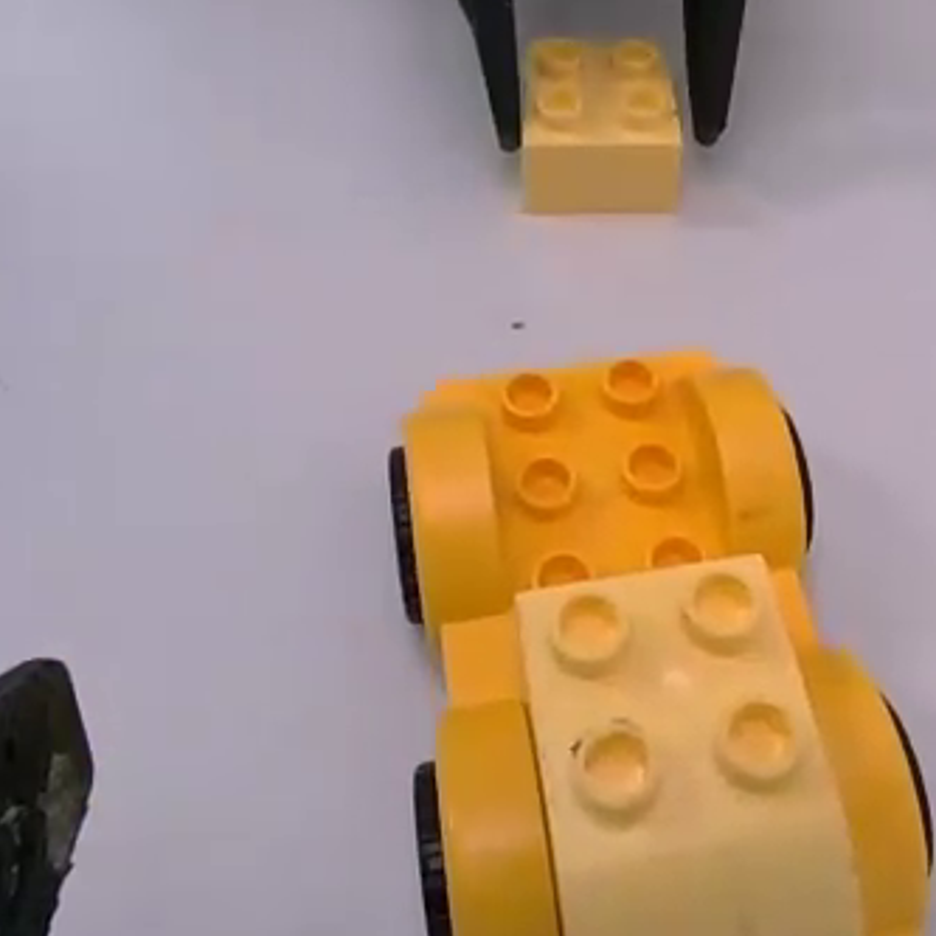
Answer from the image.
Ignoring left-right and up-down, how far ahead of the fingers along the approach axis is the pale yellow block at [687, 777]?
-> 0.6 in.
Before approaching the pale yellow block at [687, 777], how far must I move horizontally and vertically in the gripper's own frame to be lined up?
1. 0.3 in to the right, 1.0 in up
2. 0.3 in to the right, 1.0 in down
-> 2. 0.3 in to the right, 1.0 in down
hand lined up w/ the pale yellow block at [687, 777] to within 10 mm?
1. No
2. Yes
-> 1. No
